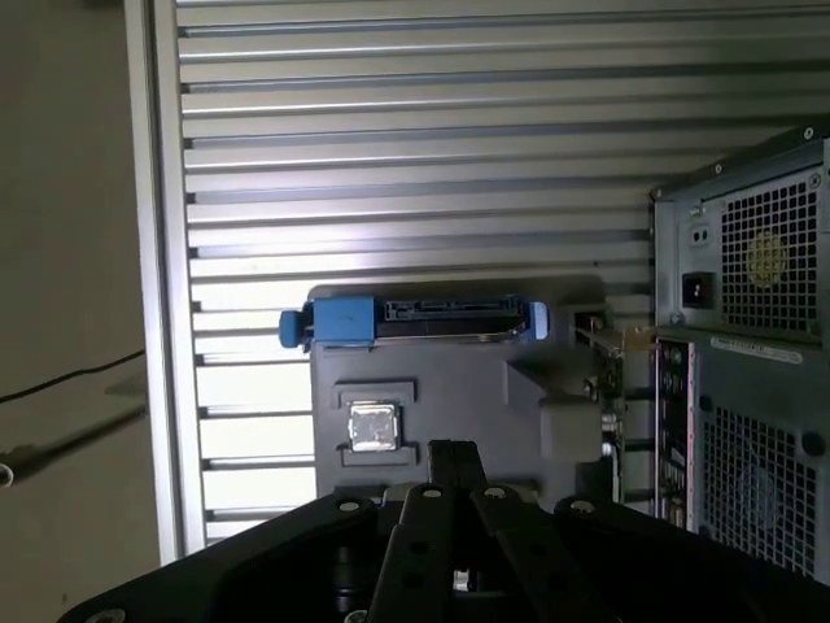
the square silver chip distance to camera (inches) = 14.3
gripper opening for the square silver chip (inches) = 1.4
